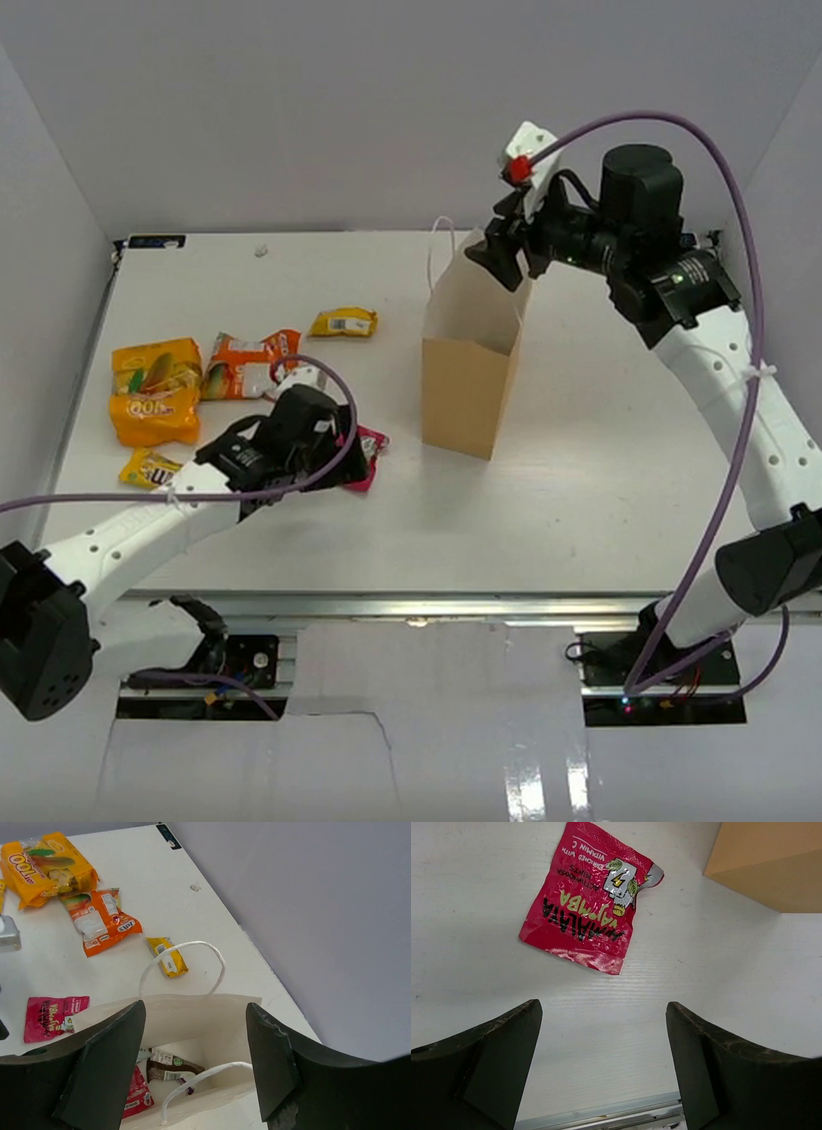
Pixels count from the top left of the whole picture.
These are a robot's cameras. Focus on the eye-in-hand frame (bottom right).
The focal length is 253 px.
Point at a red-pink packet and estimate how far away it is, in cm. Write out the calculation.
Location: (587, 899)
Opposite edges: (568, 959), (619, 840)
Size in the image = √((619 - 568)² + (959 - 840)²) = 129 px
Real size ≈ 10.3 cm
Depth = focal length × real size / size in the image = 253 × 10.3 / 129 = 20.2 cm
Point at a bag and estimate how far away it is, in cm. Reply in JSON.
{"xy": [770, 860], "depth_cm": 16.8}
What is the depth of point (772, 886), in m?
0.207
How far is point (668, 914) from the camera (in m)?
0.235
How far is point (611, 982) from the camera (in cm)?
23.6
